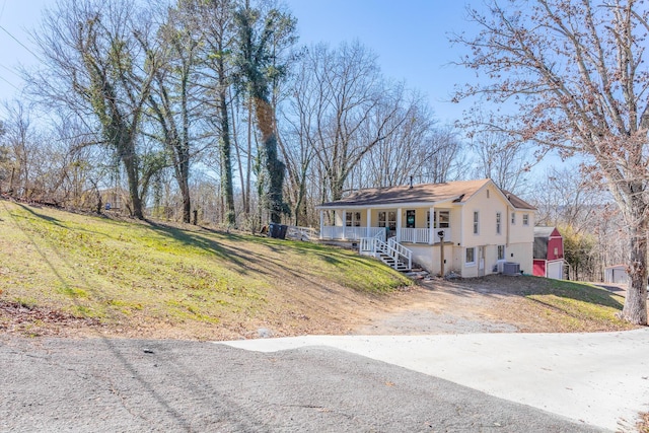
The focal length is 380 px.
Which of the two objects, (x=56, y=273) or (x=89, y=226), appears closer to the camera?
(x=56, y=273)

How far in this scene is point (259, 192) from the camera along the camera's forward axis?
26531mm

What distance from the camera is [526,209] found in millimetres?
24797

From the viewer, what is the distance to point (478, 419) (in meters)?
3.80

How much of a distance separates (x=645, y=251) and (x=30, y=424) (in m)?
17.0

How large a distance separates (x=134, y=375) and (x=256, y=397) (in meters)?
1.30

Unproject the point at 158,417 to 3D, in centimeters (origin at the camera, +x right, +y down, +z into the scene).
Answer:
(-136, 165, 308)

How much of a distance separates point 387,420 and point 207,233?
1695 cm

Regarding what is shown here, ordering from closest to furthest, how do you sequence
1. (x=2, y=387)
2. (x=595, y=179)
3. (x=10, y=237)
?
(x=2, y=387), (x=595, y=179), (x=10, y=237)

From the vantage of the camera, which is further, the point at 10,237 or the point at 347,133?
the point at 347,133

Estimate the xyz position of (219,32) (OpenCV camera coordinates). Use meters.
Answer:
(-6.90, -12.06, 24.70)

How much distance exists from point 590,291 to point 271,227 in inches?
714

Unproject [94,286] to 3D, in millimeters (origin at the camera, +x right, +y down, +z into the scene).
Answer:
(-4685, 1427, 7668)

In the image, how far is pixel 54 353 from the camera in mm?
4176

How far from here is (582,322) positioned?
13.3m

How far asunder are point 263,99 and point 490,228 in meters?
16.9

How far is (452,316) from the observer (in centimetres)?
1203

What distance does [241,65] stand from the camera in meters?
24.8

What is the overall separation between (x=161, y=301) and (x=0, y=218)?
7.84m

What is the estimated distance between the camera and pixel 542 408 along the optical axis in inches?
181

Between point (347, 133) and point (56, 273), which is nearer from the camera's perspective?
point (56, 273)

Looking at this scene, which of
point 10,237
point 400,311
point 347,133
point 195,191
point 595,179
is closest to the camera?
point 595,179

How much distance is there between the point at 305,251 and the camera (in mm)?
18000
